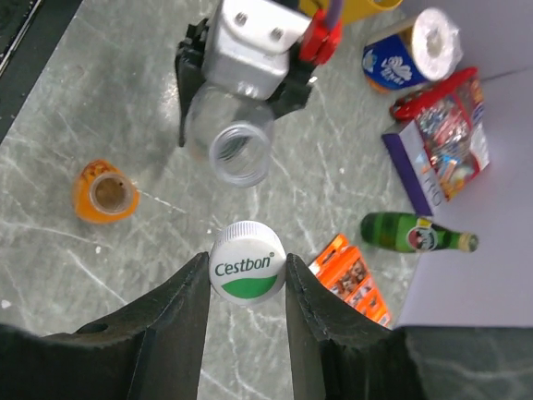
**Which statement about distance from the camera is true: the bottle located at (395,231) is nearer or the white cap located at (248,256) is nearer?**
The white cap is nearer.

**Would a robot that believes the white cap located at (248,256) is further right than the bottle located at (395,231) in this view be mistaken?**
Yes.

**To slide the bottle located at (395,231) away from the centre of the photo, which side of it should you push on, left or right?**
Left.

